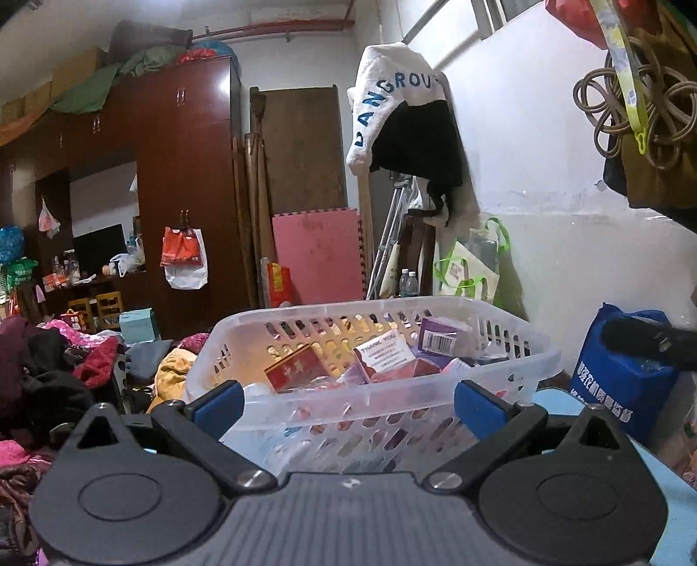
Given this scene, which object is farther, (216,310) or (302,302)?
(302,302)

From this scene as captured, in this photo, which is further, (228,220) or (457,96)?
(228,220)

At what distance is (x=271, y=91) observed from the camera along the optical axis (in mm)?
2305

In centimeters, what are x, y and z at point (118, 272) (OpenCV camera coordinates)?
(-176.6, -28.1, 202.8)

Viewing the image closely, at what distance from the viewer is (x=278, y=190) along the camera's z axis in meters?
2.539

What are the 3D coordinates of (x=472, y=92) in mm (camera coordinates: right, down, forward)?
(472, -823, 968)

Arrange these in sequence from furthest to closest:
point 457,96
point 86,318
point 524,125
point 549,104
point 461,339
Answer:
point 86,318, point 457,96, point 524,125, point 549,104, point 461,339

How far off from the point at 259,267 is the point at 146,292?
35.87 inches

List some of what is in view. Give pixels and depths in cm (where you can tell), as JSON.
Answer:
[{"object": "blue fabric bag", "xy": [623, 370], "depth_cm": 43.9}, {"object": "brown wardrobe", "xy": [187, 187], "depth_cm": 196.5}, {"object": "purple box", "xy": [442, 338], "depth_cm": 30.1}, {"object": "pink foam mat", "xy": [318, 257], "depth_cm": 264.7}, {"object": "hanging white garment", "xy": [392, 100], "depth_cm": 99.1}, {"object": "clear plastic basket", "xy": [436, 388]}]

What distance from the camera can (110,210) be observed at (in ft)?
7.317

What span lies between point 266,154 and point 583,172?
2434 millimetres

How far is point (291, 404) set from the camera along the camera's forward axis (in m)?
0.167

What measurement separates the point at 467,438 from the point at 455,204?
4.161ft

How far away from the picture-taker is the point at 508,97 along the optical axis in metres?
0.792

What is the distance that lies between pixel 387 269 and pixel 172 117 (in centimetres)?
187.9

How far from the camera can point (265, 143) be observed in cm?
241.9

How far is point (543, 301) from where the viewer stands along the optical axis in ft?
2.785

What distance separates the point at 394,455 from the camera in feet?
0.689
